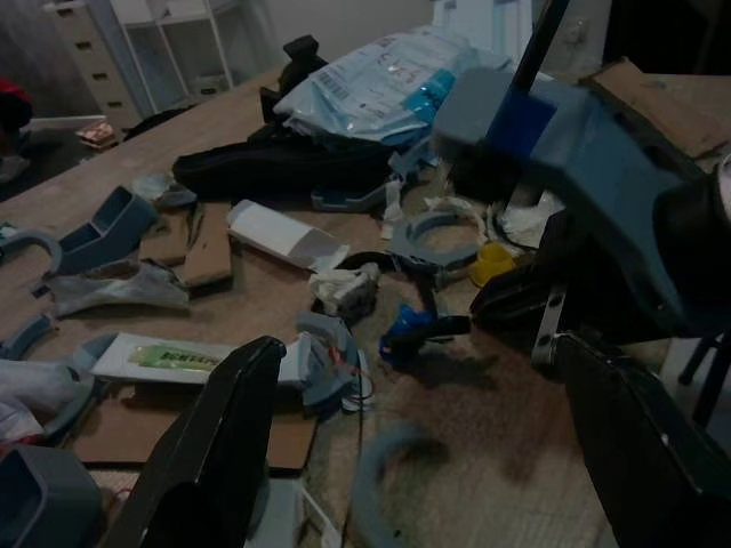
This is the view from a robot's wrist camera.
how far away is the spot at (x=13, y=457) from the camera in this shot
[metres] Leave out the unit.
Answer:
0.212
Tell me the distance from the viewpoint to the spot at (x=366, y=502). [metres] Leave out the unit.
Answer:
0.196
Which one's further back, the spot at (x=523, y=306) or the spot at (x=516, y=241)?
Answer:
spot at (x=516, y=241)
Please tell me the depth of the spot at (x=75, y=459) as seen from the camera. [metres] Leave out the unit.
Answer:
0.219
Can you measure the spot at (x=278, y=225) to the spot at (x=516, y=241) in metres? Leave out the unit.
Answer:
0.170
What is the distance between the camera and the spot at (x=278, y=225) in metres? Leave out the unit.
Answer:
0.342
